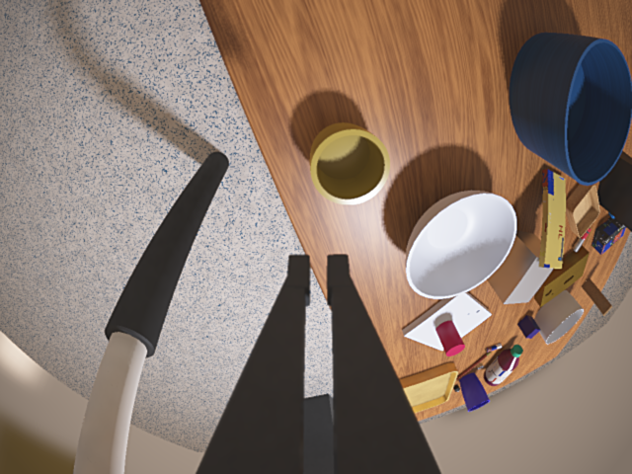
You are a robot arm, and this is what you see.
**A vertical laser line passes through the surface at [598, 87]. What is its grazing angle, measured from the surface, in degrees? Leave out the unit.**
1

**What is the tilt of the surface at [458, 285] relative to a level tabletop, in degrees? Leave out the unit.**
72

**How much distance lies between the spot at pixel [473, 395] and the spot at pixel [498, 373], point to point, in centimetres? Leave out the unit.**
8.2

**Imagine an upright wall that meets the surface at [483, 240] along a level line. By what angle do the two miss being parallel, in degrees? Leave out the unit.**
42

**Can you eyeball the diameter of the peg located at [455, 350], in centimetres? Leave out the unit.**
3.2

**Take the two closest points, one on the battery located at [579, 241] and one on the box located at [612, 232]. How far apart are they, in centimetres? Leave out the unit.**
4.8

